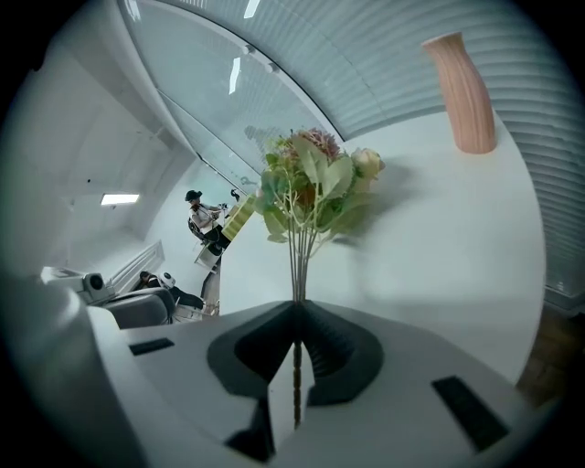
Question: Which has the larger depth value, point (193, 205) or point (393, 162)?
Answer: point (193, 205)

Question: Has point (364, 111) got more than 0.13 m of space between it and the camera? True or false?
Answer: True

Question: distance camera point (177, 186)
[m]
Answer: 2.767

